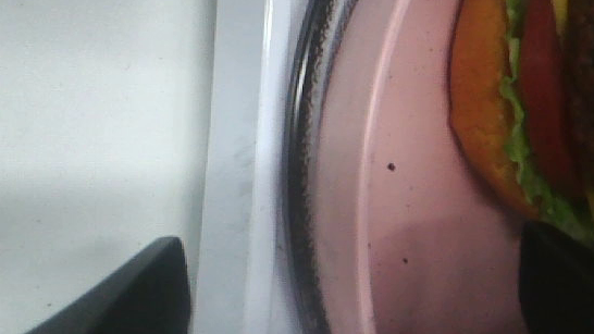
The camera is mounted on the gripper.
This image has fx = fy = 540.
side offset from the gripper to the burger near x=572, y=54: right 6.4 centimetres
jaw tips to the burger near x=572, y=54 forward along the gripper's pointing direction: 4.7 centimetres
